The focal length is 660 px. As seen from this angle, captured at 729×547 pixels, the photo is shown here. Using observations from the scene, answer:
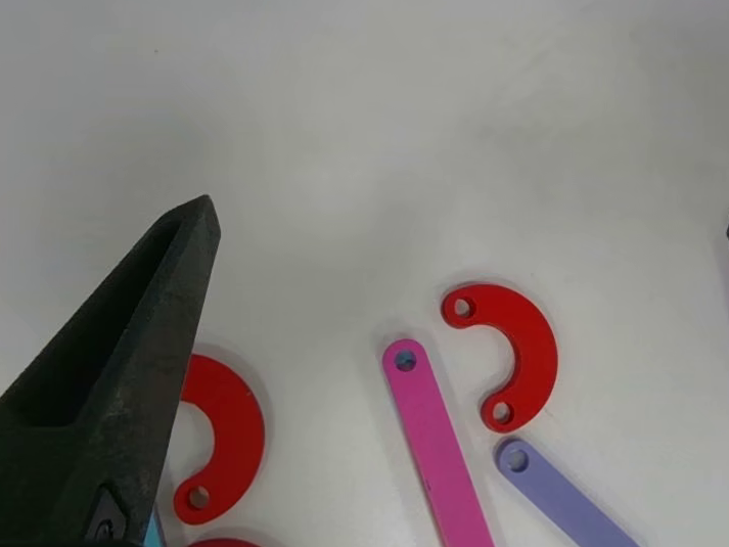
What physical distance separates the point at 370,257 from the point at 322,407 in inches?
2.76

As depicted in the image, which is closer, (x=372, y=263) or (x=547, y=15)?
(x=372, y=263)

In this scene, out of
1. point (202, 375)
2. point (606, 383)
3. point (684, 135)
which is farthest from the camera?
point (684, 135)

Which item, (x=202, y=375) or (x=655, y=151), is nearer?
(x=202, y=375)

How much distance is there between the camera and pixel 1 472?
0.07 meters

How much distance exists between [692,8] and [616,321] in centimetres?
18.0

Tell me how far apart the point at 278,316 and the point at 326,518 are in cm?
8.9

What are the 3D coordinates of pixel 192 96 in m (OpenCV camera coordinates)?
(-0.078, -0.082, 0.310)

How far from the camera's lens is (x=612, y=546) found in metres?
0.29

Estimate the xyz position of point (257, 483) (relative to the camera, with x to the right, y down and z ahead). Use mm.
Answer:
(-44, 88, 289)

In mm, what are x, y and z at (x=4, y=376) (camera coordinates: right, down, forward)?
(-148, 42, 289)

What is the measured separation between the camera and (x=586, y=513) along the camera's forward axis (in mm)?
294

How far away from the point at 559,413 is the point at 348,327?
0.349 feet

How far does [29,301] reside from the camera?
0.959 feet

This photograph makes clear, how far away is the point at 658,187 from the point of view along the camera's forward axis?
12.70 inches

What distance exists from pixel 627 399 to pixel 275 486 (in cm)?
16.6

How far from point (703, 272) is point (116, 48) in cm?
30.4

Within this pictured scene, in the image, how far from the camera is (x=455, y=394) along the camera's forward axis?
30.0cm

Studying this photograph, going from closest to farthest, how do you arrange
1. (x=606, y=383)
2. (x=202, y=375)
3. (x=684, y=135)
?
(x=202, y=375)
(x=606, y=383)
(x=684, y=135)

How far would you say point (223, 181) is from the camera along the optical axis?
0.30 metres

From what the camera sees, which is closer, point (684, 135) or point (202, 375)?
point (202, 375)

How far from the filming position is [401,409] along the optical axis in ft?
0.94

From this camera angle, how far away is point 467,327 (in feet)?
1.00
